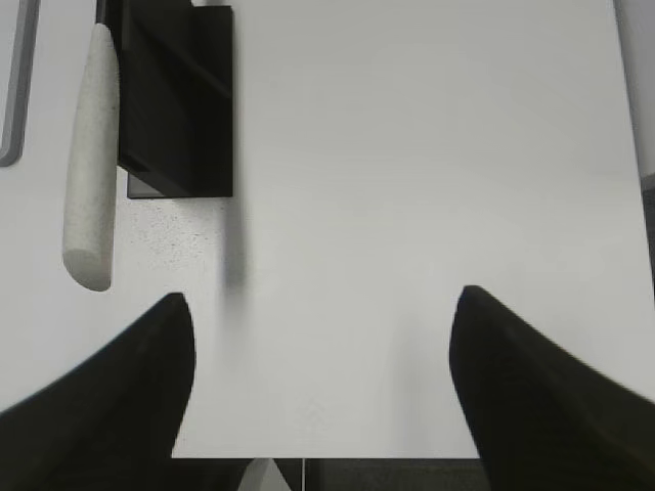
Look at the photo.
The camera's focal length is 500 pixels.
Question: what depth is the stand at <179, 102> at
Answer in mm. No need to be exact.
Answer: Roughly 352 mm from the viewpoint.

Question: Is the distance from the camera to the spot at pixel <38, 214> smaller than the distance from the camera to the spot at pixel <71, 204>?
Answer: Nope

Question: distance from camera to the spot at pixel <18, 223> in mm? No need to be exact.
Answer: I'd estimate 382 mm.

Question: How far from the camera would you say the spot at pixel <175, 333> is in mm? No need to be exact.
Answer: About 106 mm.

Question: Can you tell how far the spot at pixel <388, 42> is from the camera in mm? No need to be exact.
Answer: 403 mm.

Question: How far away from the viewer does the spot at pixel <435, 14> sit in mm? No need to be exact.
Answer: About 407 mm from the camera.

